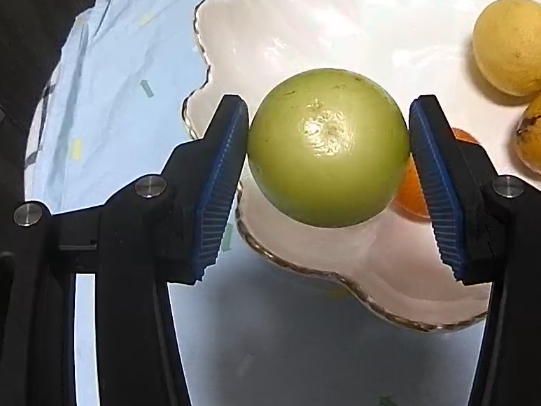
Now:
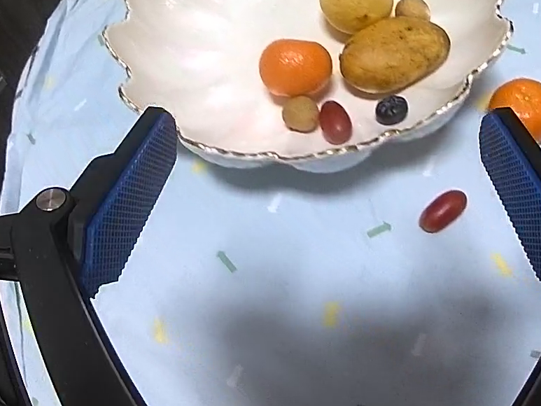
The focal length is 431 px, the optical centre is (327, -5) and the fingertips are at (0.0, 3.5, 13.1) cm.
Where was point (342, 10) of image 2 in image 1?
[520, 70]
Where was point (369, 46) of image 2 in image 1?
out of view
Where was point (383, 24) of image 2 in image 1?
out of view
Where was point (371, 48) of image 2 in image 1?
out of view
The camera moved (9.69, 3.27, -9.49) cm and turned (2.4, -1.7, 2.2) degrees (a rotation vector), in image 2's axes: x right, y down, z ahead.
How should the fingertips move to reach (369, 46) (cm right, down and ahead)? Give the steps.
Same point in image 1: out of view, so can't triangulate
Estimated depth: about 27.0 cm
Right of the camera = (x - centre x) * depth / focal length = (369 - 327) * 27.0 / 431 = 2.6 cm
Down from the camera = (y - centre y) * depth / focal length = (46 - (-5)) * 27.0 / 431 = 3.2 cm
From the fingertips = (right, down, depth) - fingertips = (2.6, 3.2, 27.0) - (0.0, 3.5, 13.1) = (2.6, -0.3, 13.9) cm
Between the fingers? no
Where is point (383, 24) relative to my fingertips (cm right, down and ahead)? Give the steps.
Same point in image 1: out of view, so can't triangulate
Estimated depth: about 28.7 cm
Right of the camera = (x - centre x) * depth / focal length = (383 - 327) * 28.7 / 431 = 3.7 cm
Down from the camera = (y - centre y) * depth / focal length = (24 - (-5)) * 28.7 / 431 = 1.9 cm
From the fingertips = (right, down, depth) - fingertips = (3.7, 1.9, 28.7) - (0.0, 3.5, 13.1) = (3.7, -1.6, 15.6) cm
Between the fingers? no
